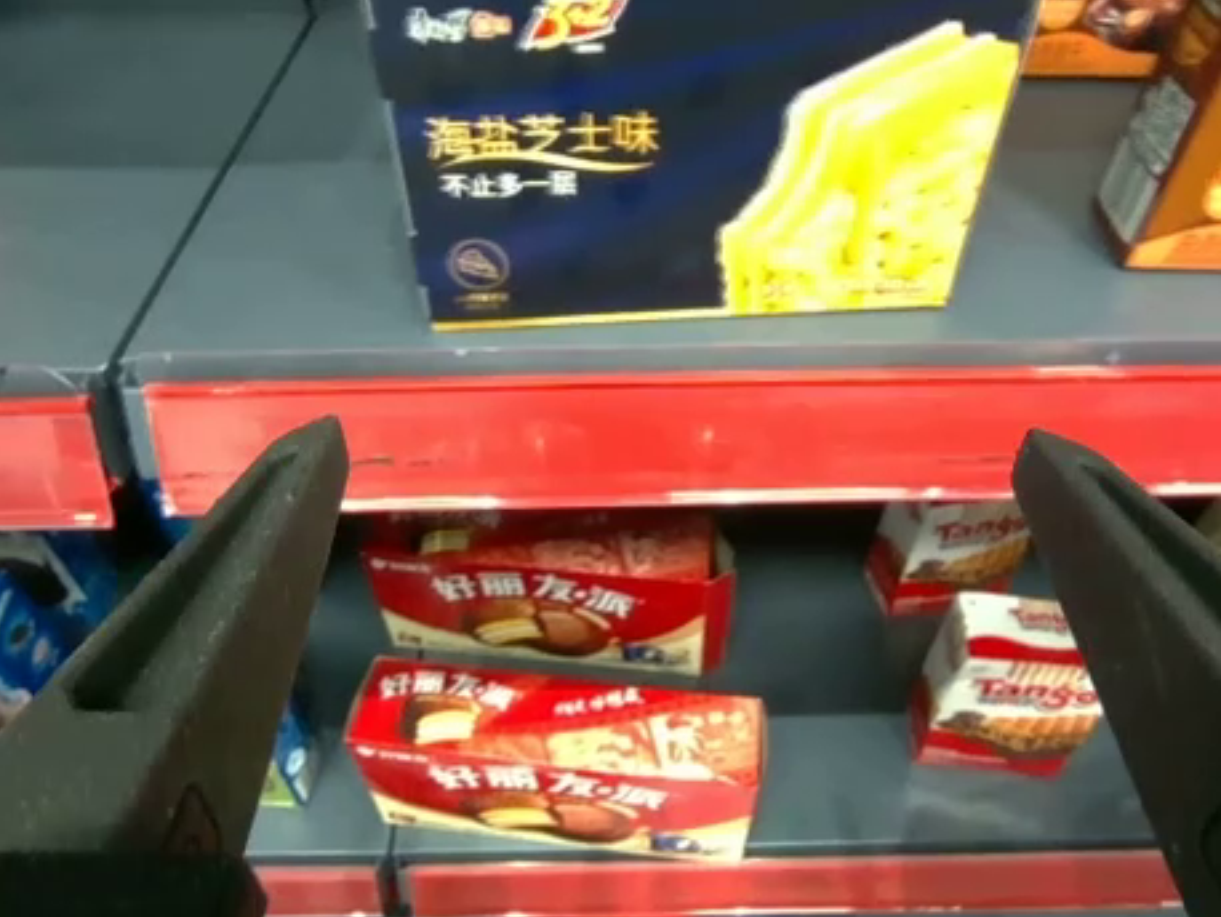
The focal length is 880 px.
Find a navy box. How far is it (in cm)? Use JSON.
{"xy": [710, 145], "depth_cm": 23.2}
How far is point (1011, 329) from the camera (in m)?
0.267
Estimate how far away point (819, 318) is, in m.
0.272
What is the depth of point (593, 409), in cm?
26.4
